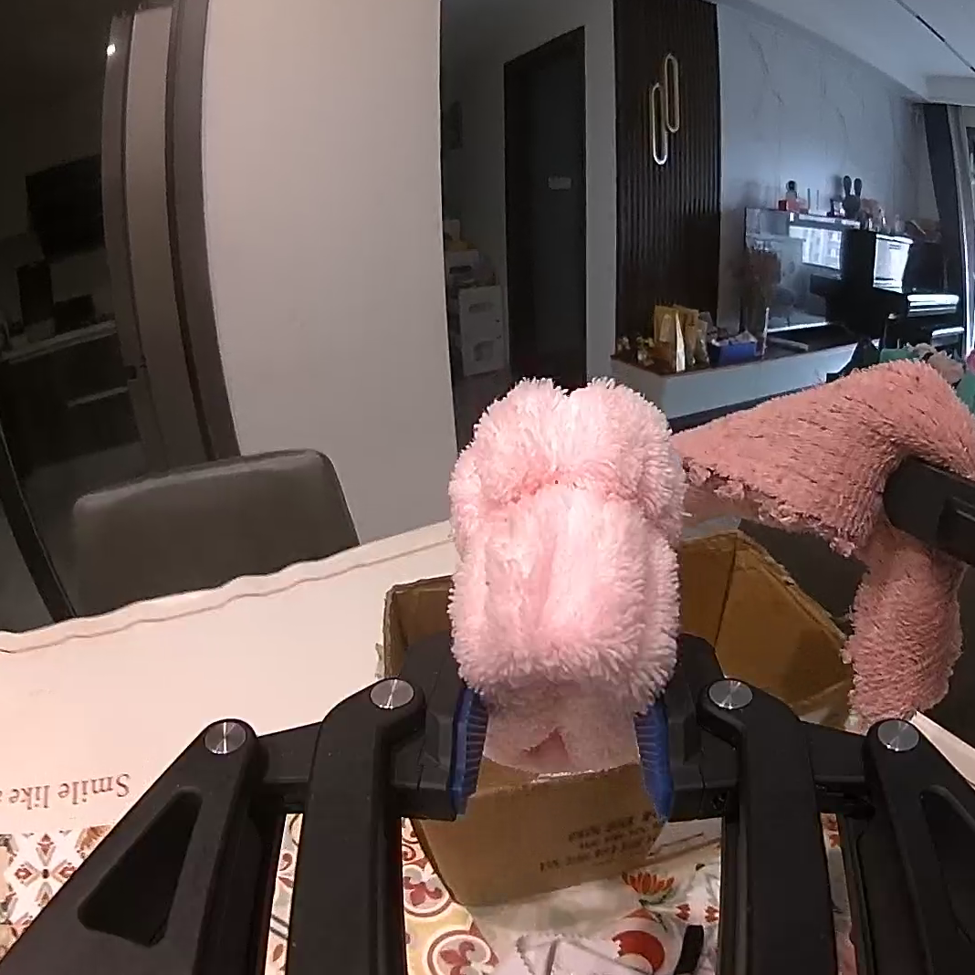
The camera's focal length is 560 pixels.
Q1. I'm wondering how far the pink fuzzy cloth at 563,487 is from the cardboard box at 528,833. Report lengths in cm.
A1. 20.8

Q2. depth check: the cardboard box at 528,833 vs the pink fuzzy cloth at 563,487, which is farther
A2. cardboard box

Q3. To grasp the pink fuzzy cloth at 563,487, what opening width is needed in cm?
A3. 3.5

